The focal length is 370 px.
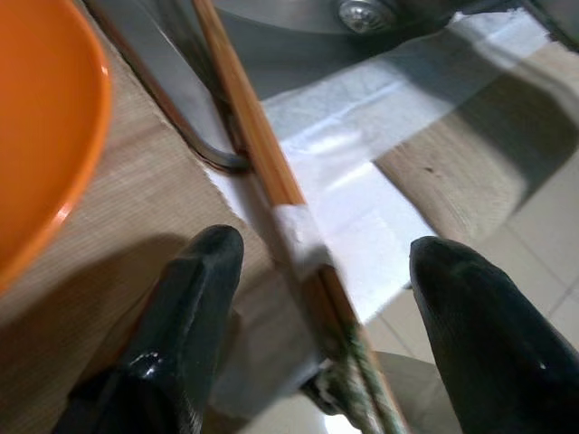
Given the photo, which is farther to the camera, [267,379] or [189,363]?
[267,379]

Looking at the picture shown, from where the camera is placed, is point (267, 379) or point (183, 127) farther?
point (183, 127)

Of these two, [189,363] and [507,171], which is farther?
[507,171]

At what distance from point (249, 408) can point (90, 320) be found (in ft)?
0.172

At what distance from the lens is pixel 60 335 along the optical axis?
10.1 centimetres

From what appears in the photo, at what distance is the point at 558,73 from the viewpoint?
19.7cm

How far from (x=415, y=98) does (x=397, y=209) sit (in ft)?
0.204

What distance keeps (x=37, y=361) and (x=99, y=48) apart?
0.333ft

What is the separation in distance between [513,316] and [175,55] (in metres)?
0.153

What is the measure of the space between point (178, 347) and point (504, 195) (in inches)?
6.14

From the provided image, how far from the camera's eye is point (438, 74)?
0.184 m

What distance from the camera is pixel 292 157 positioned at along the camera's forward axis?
14.5cm

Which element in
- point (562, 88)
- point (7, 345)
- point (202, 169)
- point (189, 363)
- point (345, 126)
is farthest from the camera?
point (562, 88)

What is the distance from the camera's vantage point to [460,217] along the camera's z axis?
0.492 feet

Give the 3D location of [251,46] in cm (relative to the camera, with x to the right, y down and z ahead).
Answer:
(-1.9, -8.0, 16.9)

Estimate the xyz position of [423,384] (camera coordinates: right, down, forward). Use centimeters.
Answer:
(14.9, 19.0, 41.6)

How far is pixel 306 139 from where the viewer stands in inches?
5.90

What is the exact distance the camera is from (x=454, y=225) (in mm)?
148

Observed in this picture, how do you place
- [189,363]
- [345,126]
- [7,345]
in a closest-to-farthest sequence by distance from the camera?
[189,363] < [7,345] < [345,126]

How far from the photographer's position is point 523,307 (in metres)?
0.067

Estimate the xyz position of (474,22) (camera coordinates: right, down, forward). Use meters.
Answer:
(0.102, -0.111, 0.204)

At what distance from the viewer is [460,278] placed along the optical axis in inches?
3.03

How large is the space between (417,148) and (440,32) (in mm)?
84
